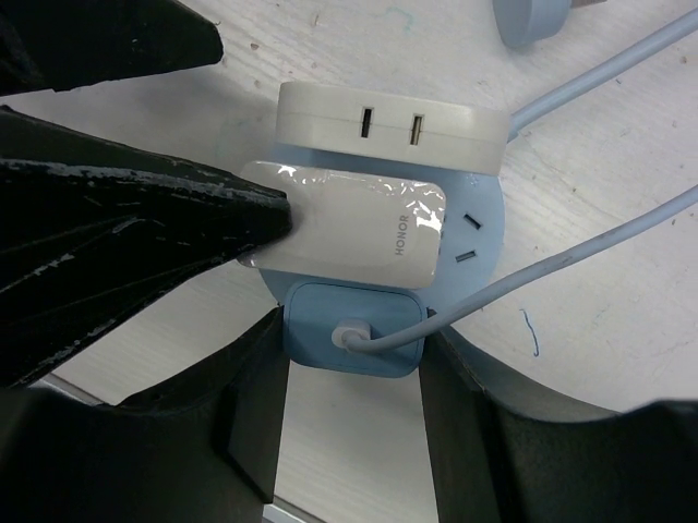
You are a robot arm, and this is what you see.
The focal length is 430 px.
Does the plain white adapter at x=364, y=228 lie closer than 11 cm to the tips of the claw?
yes
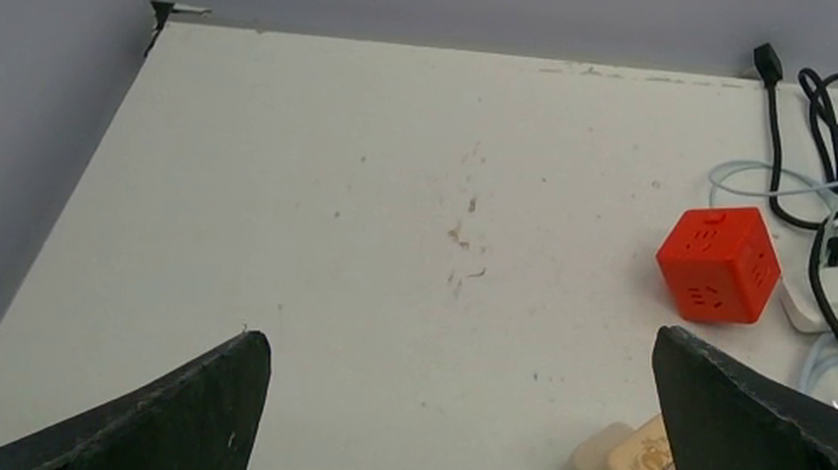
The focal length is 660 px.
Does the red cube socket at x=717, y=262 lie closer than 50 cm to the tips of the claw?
yes
